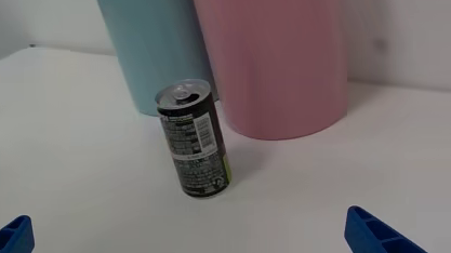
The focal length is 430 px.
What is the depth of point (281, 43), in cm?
41.0
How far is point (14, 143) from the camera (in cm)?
61.3
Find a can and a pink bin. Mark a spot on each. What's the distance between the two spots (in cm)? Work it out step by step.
Can: at (190, 123), depth: about 37.0 cm
Pink bin: at (267, 5), depth: about 39.3 cm
Gap across the image: about 12.9 cm
Depth gap = 39.3 - 37.0 = 2.3 cm
Straight-line distance = sqrt(gap across the image^2 + depth gap^2) = sqrt(12.9^2 + 2.3^2) = 13.1 cm
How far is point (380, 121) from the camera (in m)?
0.449
